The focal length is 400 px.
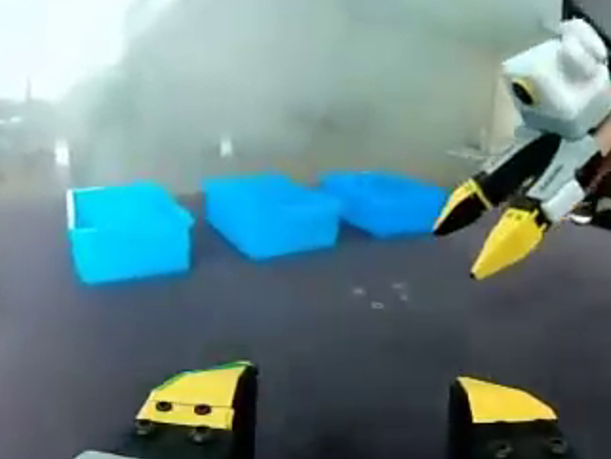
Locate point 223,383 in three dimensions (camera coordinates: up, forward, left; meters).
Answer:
(-0.040, 0.098, 0.022)

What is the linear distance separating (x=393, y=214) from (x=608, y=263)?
30.0 cm

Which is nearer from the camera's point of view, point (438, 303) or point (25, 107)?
point (438, 303)

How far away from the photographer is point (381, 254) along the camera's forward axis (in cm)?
44.8

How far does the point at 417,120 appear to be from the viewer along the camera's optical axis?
92.4 cm

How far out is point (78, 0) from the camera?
470 mm

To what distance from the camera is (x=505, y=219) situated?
0.256 meters

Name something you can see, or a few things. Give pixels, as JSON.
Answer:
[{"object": "frosted glass wall", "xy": [214, 8]}]

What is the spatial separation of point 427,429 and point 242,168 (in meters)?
0.597

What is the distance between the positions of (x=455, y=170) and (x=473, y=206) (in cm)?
80.9

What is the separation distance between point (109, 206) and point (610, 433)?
0.515m

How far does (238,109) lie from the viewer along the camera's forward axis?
679 mm

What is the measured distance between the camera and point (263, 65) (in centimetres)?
67.4

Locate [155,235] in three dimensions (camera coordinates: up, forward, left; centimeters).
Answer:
(-0.6, 34.3, 13.4)

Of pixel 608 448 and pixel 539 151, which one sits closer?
pixel 608 448

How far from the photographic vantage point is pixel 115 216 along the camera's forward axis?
1.474ft

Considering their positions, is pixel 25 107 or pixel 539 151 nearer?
pixel 539 151

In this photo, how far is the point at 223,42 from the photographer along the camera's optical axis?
2.035 feet
